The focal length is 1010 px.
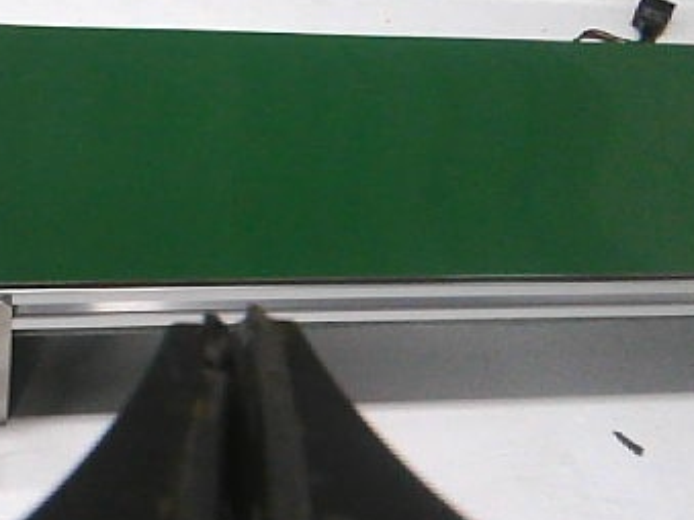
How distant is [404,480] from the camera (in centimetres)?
8.1

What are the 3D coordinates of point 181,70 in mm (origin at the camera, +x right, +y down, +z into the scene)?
(-71, -81, 426)

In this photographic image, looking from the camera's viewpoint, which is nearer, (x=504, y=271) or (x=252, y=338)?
(x=252, y=338)

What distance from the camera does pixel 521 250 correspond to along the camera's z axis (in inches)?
15.33

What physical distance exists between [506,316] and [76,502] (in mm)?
327

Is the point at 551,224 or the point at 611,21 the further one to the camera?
the point at 611,21

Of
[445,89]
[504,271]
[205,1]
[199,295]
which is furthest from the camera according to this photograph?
[205,1]

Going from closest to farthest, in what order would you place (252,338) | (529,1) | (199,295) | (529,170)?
(252,338)
(199,295)
(529,170)
(529,1)

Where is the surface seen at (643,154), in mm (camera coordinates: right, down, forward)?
(126, -46, 449)

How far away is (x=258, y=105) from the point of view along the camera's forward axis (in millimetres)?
420

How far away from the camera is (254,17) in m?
0.591

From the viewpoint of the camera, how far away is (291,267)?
35.9 cm

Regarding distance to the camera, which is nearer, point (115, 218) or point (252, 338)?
point (252, 338)

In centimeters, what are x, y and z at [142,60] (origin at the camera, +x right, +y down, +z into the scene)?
(-8.8, -8.6, 42.4)

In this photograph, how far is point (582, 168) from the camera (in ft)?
1.419

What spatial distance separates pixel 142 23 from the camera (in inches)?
22.15

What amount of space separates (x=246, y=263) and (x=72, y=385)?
9.3 cm

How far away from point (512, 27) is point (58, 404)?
0.390 meters

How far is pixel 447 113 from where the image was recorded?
442 mm

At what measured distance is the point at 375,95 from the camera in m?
0.441

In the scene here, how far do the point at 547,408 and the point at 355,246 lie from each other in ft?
0.394

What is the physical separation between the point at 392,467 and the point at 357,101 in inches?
14.22

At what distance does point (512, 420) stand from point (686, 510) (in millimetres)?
70
